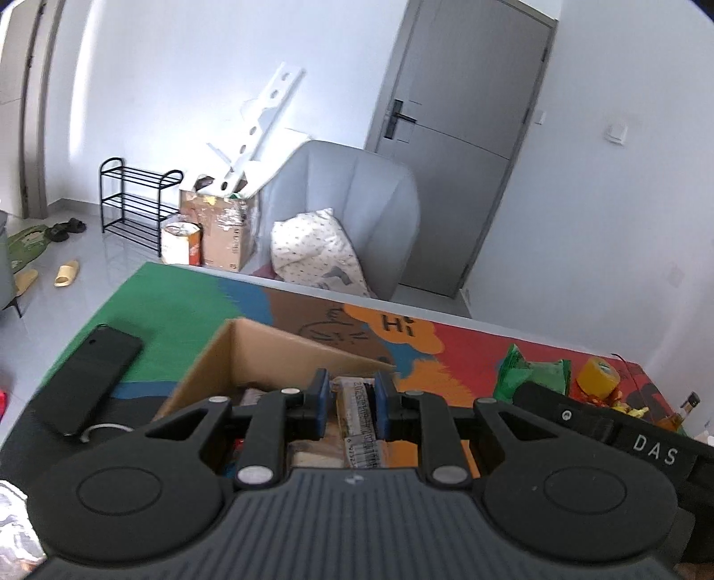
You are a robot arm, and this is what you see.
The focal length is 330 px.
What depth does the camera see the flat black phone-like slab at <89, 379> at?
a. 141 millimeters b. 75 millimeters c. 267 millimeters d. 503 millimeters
c
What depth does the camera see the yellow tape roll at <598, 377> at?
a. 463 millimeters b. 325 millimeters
a
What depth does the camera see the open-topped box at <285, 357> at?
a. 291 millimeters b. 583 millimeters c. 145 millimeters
a
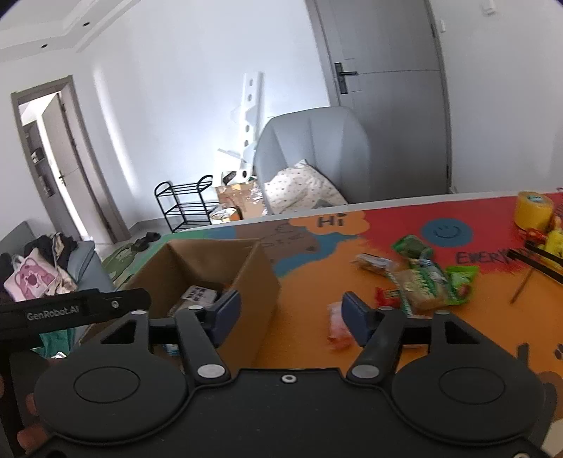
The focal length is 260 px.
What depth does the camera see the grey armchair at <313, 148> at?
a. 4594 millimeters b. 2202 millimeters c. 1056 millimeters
c
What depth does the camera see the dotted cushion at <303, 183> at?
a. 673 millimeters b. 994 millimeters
b
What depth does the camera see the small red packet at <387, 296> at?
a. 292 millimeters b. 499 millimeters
a
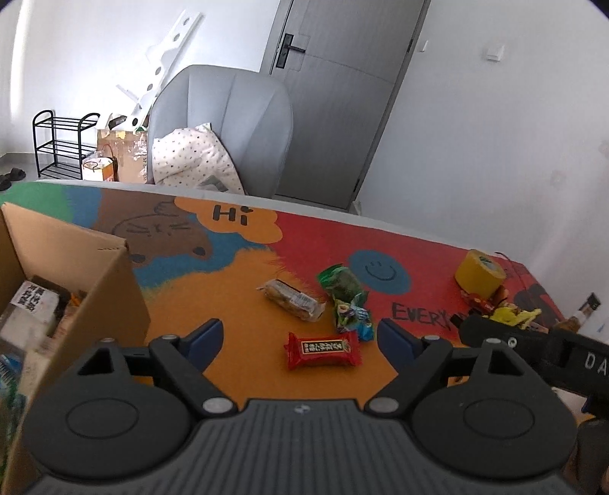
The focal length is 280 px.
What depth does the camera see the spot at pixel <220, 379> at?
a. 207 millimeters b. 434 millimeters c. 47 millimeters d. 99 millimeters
a
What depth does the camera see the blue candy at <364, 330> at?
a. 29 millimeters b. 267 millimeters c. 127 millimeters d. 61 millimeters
b
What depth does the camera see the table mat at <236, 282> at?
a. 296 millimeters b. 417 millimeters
a
